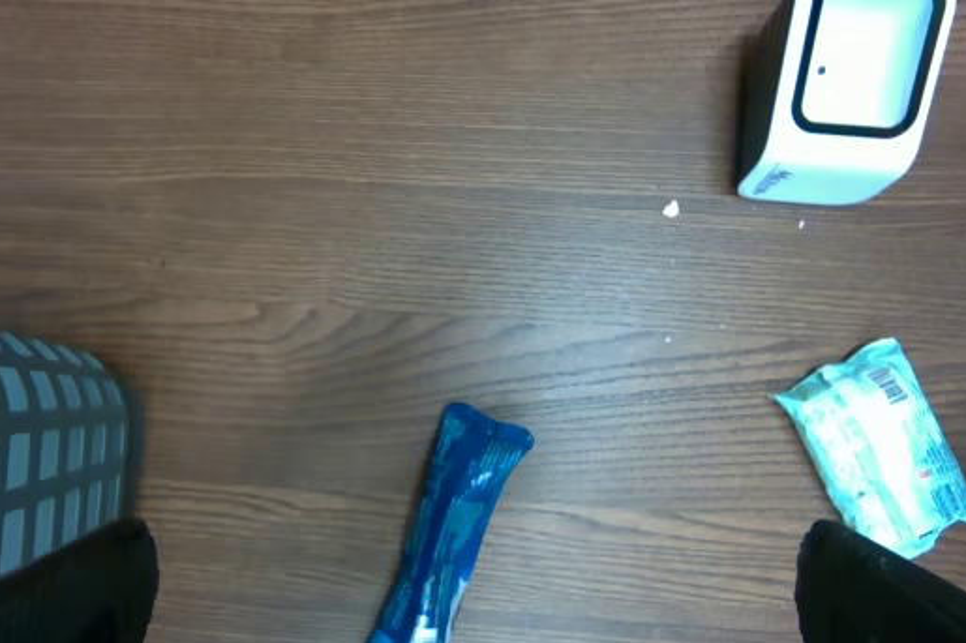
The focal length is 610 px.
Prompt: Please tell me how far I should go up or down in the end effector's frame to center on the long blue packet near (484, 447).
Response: down 15.2cm

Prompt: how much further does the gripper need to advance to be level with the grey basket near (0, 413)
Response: 14.5cm

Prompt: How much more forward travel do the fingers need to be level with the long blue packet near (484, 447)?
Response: 23.8cm

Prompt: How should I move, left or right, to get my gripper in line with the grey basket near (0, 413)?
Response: left

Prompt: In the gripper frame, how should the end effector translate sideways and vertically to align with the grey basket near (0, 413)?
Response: left 19.9cm, then down 6.9cm

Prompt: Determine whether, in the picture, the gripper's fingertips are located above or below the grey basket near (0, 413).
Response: below

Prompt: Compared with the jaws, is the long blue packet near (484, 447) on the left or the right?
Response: right

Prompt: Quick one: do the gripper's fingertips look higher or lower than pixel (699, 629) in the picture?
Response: higher

